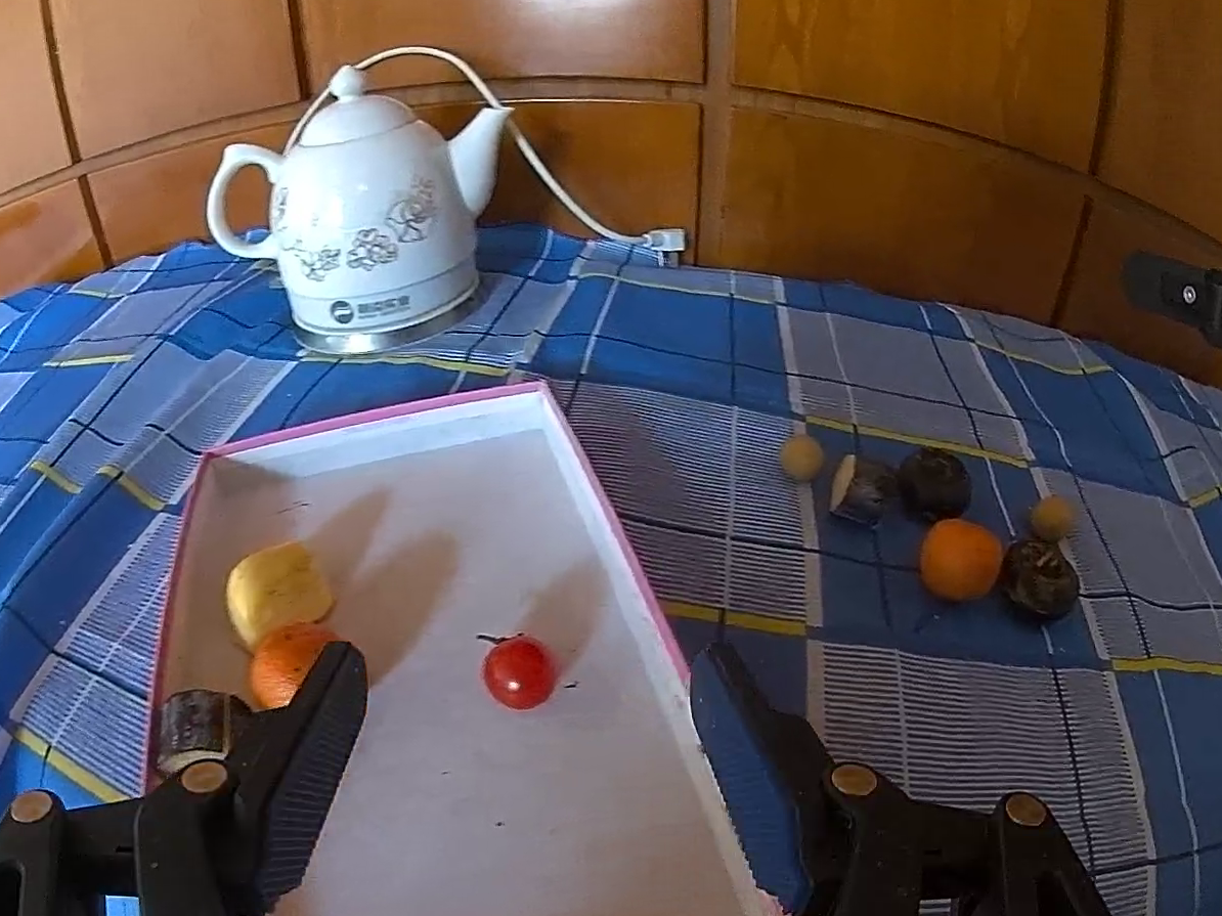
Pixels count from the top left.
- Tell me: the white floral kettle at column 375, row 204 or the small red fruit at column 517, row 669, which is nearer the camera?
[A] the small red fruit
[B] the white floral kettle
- A
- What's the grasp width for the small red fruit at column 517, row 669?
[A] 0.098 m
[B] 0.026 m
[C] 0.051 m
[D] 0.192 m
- B
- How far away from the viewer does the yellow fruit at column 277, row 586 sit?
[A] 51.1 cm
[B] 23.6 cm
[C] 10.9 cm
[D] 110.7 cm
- B
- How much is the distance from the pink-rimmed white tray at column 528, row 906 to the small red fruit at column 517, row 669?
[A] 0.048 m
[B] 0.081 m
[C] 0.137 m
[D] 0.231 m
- B
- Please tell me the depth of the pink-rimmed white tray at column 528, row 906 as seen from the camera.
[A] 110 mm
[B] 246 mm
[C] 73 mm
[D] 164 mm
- D
